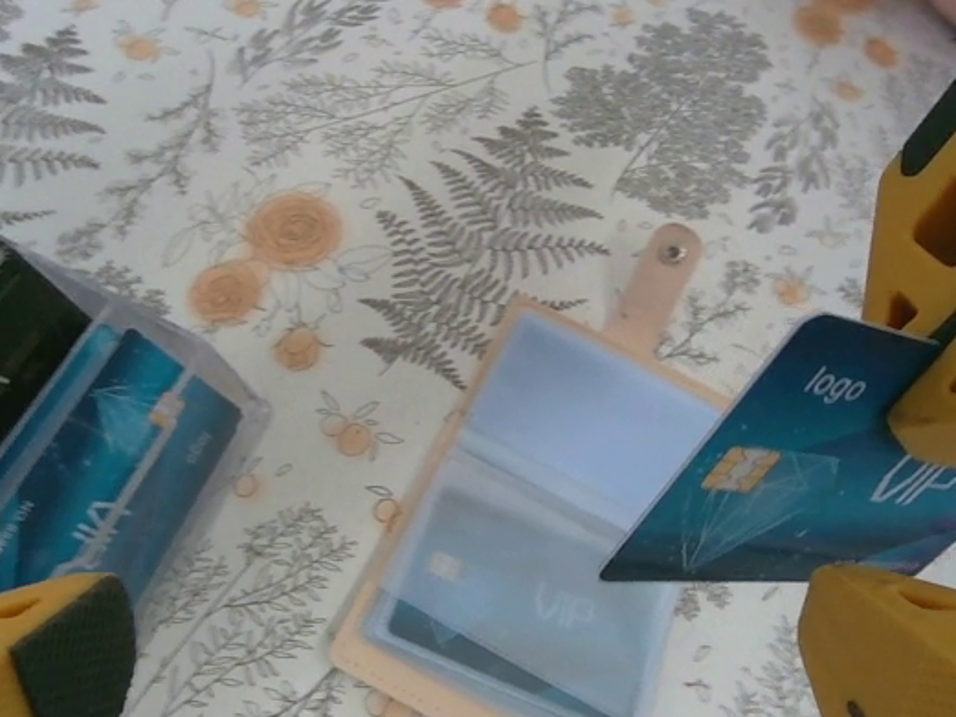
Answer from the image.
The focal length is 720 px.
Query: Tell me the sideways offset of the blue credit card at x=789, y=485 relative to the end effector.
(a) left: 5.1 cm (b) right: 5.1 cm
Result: (b)
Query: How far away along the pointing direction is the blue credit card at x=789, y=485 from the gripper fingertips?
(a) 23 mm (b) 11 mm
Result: (a)
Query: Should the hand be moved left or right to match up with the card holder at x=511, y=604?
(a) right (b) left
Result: (a)
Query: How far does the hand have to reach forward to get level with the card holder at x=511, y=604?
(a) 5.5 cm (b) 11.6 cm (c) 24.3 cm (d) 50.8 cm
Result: (b)
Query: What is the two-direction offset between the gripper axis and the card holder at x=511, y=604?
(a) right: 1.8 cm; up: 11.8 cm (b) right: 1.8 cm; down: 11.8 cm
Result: (b)
